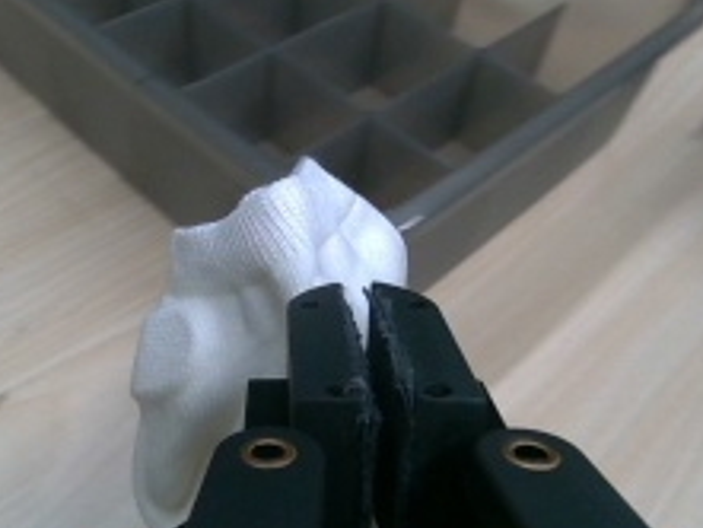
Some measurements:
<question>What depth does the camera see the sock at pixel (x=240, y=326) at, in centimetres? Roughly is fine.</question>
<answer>14</answer>
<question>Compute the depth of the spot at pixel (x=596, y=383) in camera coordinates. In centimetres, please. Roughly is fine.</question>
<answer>27</answer>
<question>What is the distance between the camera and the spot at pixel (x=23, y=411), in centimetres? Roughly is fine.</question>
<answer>23</answer>
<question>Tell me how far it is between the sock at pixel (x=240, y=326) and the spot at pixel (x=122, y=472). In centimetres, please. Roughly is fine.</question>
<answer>11</answer>
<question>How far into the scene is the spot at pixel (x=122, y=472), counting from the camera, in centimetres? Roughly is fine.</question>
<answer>22</answer>
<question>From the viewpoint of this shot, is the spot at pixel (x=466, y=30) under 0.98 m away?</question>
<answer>Yes</answer>
